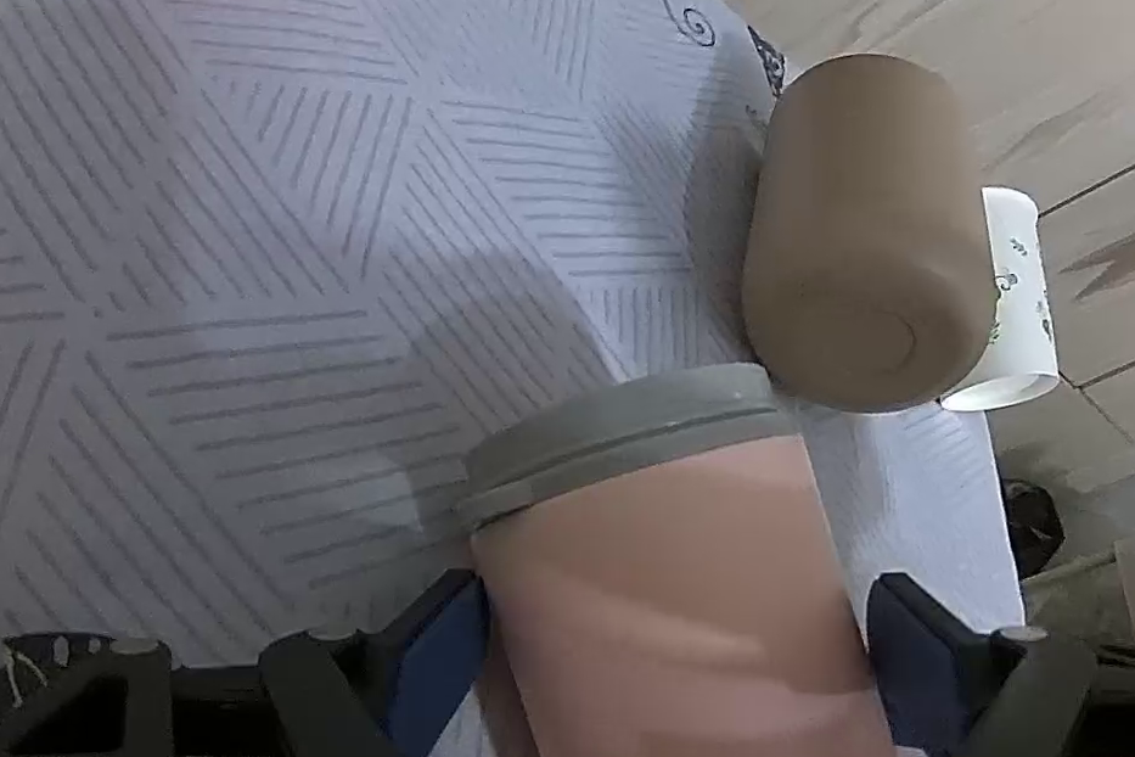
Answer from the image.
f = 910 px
Q: If the camera may only move in a straight line, which of the brown cup or the grey lid is the longer trip to bump?
1) the brown cup
2) the grey lid
A: 1
Q: If this image loads line by line from the top down, which of the grey lid or the brown cup appears on screen first?
1) the grey lid
2) the brown cup
A: 2
Q: Is `depth(the brown cup) - depth(the grey lid)` negative or positive?
1) negative
2) positive
A: 2
Q: If the brown cup is pushed straight away from the grey lid, which way does the brown cup slide in the image, left or right?
1) left
2) right
A: 2
Q: In a top-to-bottom list of what's in the photo, would the brown cup be placed after the grey lid?
1) no
2) yes
A: 1
Q: Turn the picture upside down. Is the brown cup now to the left or right of the grey lid?
1) left
2) right
A: 1
